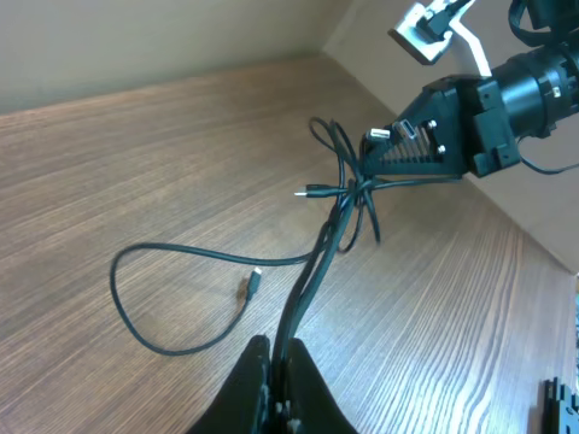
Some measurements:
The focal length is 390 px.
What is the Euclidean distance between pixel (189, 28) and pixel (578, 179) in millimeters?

Estimated: 799 mm.

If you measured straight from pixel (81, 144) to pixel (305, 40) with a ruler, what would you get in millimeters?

I get 608 mm.

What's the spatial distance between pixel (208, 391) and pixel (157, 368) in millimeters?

About 51 mm apart.

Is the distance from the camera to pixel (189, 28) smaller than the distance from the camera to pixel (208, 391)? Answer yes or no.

no

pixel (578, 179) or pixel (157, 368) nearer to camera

Pixel (157, 368) is nearer.

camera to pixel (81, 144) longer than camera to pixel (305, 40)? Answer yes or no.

no

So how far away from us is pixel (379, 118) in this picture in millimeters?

Roughly 899 mm.

